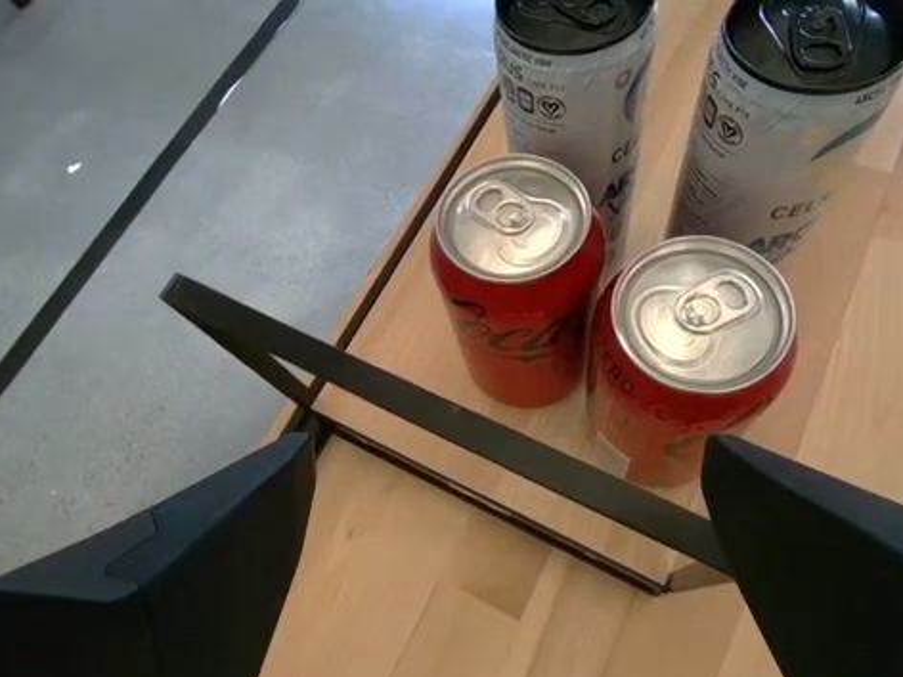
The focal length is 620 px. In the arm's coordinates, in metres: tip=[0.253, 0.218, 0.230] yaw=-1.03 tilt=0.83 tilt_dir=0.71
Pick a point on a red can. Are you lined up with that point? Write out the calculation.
Red can: at (693, 354)
Spot straight below the gripper: (557, 590)
Error right in the image: about 0.051 m
Error up in the image: about 0.051 m
Image right, in the arm's axes = (cos(yaw), sin(yaw)) = (cos(-1.03), sin(-1.03)) = (0.515, -0.857)
Image up, in the arm's axes = (-sin(yaw), cos(yaw)) = (0.857, 0.515)
Move = error right * image right + error up * image up = 0.051 * (0.515, -0.857) + 0.051 * (0.857, 0.515) = (0.070, -0.017) m
Goal = tip + move = (0.253, 0.218) + (0.070, -0.017) = (0.323, 0.201) m
Distance to move = sqrt(0.070^2 + (-0.017)^2) = 0.072 m
Lined up (within 0.02 m)? 0.072 >= 0.02, so no
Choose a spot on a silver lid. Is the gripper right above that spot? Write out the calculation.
Silver lid: at (513, 220)
Spot straight below the gripper: (557, 590)
Error right in the image: about -0.001 m
Error up in the image: about 0.107 m
Image right, in the arm's axes = (cos(yaw), sin(yaw)) = (cos(-1.03), sin(-1.03)) = (0.515, -0.857)
Image up, in the arm's axes = (-sin(yaw), cos(yaw)) = (0.857, 0.515)
Move = error right * image right + error up * image up = -0.001 * (0.515, -0.857) + 0.107 * (0.857, 0.515) = (0.091, 0.056) m
Goal = tip + move = (0.253, 0.218) + (0.091, 0.056) = (0.344, 0.274) m
Distance to move = sqrt(0.091^2 + 0.056^2) = 0.107 m
Lined up (within 0.02 m)? 0.107 >= 0.02, so no
